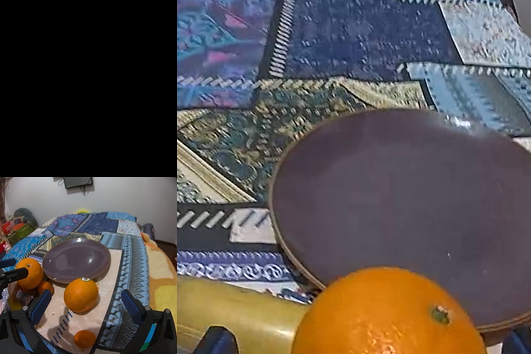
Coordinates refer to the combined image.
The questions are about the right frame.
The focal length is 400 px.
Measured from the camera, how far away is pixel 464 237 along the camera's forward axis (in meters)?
0.23

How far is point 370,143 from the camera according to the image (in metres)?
0.28

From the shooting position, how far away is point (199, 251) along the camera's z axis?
215mm

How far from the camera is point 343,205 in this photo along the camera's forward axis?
240 mm

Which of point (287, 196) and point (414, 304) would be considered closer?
point (414, 304)

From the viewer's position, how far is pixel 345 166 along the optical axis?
264mm

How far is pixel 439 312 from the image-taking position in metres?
0.11

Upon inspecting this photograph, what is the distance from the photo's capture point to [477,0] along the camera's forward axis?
0.51 metres

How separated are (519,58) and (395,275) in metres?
0.41

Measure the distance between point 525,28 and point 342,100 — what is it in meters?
1.62

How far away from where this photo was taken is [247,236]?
0.23 metres

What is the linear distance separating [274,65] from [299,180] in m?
0.21

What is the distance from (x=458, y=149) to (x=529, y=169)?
55mm

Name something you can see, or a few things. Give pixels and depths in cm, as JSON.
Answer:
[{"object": "empty purple plate", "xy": [427, 205], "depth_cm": 25.2}]

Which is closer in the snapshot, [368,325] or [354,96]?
[368,325]

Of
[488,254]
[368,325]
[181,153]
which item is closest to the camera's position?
[368,325]

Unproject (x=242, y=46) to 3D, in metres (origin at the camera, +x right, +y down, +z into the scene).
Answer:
(-0.126, -0.151, 0.421)

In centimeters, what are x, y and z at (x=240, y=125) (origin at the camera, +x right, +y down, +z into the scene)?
(-9.5, -4.5, 32.0)
